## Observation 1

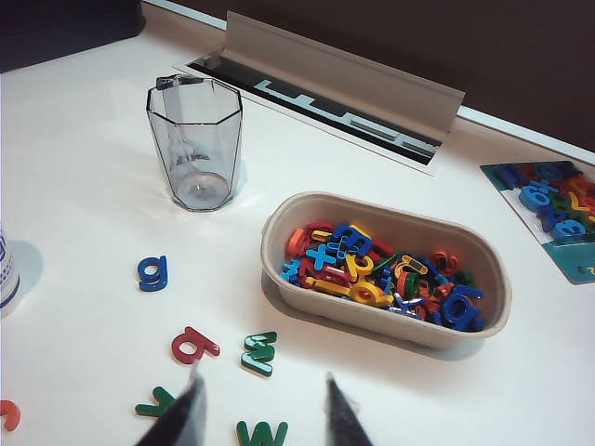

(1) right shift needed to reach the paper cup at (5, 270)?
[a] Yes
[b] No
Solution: b
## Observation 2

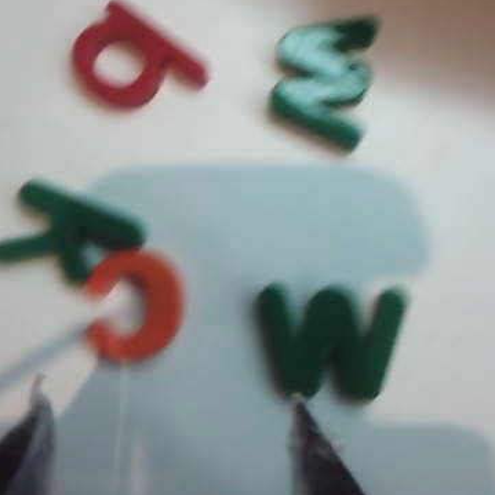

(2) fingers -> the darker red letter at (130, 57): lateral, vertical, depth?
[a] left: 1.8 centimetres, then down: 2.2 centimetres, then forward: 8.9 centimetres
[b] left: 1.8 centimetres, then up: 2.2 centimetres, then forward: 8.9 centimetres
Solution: b
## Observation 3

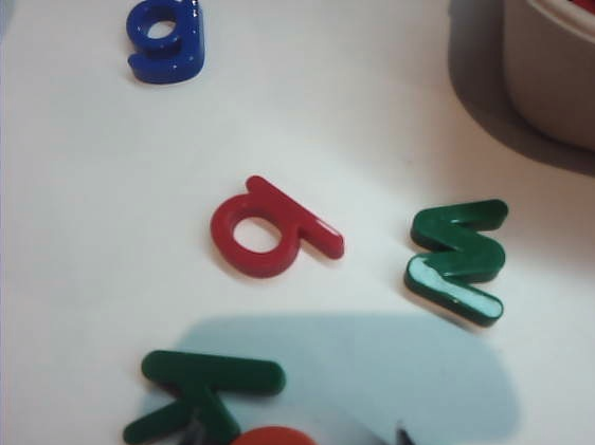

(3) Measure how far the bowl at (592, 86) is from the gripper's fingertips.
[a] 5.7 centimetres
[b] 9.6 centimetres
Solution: b
